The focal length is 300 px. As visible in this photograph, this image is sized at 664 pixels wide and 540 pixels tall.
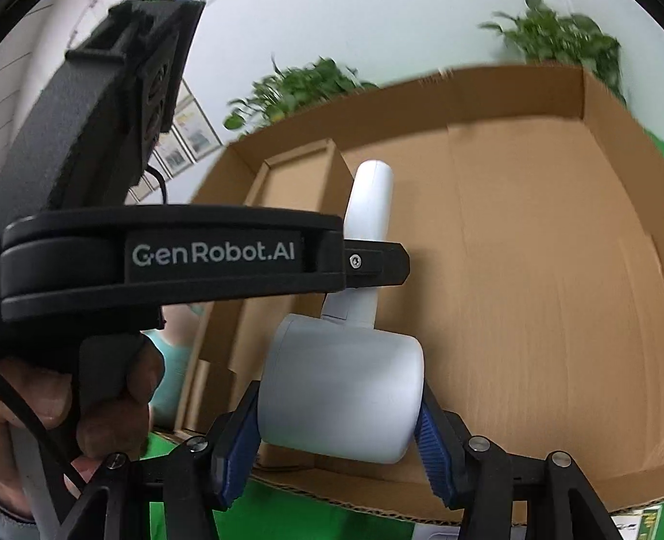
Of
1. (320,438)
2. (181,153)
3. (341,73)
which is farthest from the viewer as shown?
(181,153)

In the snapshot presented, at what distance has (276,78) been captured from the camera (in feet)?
2.998

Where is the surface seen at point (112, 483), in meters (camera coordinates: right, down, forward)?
(-0.060, 0.054, 0.046)

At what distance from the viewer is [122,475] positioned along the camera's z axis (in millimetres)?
51

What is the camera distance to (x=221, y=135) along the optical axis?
4.254 feet

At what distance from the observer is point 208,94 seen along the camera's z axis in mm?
1130

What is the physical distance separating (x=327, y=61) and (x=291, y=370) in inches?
43.87

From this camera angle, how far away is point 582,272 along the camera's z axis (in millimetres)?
160

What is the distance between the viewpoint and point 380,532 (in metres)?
0.143

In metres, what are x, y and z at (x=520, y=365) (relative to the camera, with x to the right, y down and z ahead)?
(0.123, 0.058, 0.157)

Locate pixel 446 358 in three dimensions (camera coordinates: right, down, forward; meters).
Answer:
(0.078, 0.059, 0.184)

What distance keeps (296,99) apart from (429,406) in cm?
94.3

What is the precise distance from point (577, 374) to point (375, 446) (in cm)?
14.9

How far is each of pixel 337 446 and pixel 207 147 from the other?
1.603 metres

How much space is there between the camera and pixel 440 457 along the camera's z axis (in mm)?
69

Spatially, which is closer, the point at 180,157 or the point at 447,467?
the point at 447,467

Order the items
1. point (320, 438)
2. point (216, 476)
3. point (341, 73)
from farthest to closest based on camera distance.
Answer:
1. point (341, 73)
2. point (320, 438)
3. point (216, 476)

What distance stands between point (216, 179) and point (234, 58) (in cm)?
106.5

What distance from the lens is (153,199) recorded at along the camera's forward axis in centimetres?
178.0

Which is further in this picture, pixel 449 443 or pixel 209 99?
pixel 209 99

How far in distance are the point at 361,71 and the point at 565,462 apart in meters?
1.179

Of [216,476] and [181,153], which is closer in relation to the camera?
[216,476]

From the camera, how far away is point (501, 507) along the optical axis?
41 millimetres
